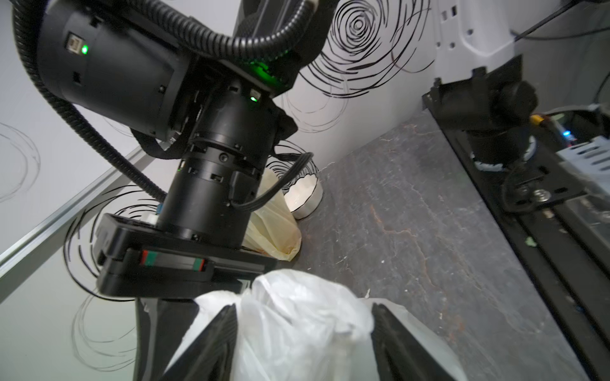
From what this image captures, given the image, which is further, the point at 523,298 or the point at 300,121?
the point at 300,121

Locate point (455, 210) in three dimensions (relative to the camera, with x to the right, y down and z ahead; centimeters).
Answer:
(23.2, 2.6, 32.5)

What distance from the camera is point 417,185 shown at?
1.314 feet

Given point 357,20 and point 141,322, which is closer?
point 141,322

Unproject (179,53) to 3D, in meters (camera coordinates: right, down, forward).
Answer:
(-0.073, -0.077, 0.126)

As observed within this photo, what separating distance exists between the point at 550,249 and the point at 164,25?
0.390m

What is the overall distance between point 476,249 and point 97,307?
2.523ft

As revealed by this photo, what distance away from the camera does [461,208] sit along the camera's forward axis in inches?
12.60

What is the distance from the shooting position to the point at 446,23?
0.238 meters

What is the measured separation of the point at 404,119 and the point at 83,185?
88.6 cm

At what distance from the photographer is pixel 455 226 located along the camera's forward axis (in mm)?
310

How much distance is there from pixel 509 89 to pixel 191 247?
344 millimetres

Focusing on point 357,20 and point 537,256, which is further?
point 357,20

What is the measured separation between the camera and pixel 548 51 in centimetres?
38.7

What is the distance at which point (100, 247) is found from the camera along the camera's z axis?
112 millimetres

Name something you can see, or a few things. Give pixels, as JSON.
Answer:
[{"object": "bag", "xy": [297, 317]}]

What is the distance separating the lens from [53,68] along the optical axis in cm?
10.5

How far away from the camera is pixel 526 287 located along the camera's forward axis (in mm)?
223
